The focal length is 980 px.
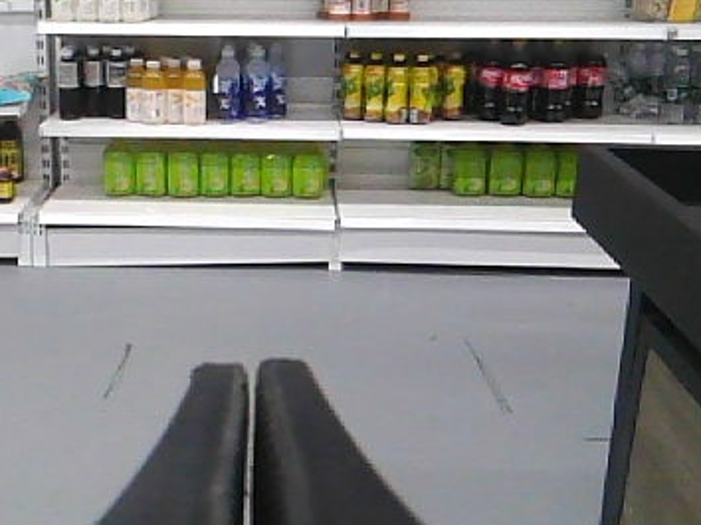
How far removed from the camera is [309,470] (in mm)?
92

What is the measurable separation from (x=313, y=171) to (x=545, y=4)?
871 millimetres

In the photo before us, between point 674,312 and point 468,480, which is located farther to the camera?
point 468,480

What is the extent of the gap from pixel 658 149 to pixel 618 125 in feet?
5.794

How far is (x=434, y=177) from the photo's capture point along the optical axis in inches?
122.86

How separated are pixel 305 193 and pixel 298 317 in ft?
1.884

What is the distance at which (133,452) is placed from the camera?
190.0 cm

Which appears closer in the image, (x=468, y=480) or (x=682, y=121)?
(x=468, y=480)

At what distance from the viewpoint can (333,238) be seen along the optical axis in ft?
9.346

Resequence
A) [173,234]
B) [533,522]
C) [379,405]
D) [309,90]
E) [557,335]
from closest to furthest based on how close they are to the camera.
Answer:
[533,522] < [379,405] < [557,335] < [173,234] < [309,90]

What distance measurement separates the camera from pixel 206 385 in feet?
0.363

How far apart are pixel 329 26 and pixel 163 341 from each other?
3.340 ft

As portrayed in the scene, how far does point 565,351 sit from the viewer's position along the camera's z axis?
96.57 inches

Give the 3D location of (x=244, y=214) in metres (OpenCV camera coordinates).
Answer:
(-0.311, -0.138, 2.857)

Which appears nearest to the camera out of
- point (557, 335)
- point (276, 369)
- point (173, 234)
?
point (276, 369)

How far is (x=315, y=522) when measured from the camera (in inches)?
3.28

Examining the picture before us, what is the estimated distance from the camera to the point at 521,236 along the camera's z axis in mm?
2889

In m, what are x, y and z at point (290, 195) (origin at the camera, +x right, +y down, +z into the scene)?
(-0.186, -0.206, 3.000)

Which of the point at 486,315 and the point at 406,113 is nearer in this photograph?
the point at 486,315

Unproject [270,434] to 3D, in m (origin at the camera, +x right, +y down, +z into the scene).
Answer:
(-0.008, 0.017, 0.099)

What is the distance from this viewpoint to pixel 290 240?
2.841m

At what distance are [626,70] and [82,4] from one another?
5.351 feet
